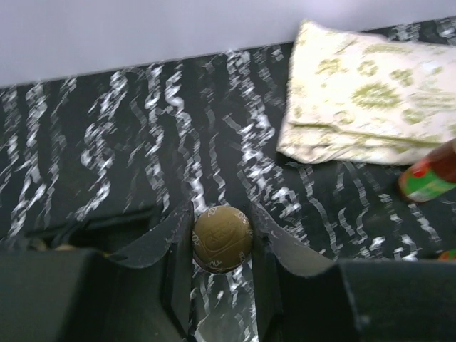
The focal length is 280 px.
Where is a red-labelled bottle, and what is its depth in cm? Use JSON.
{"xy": [431, 177], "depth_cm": 35.4}
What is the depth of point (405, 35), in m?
0.56
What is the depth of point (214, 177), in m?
0.45
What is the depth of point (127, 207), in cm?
43.2
